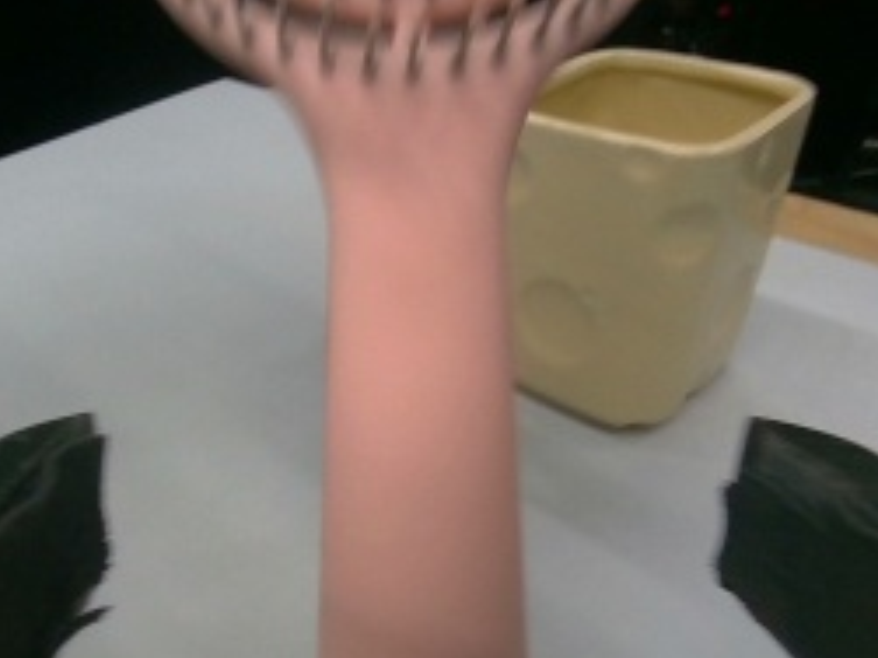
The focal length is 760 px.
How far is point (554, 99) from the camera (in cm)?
27.0
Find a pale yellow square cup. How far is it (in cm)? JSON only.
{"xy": [645, 222], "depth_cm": 22.4}
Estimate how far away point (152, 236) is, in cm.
43.2
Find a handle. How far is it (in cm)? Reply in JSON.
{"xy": [418, 470], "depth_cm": 10.1}
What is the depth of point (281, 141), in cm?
52.4
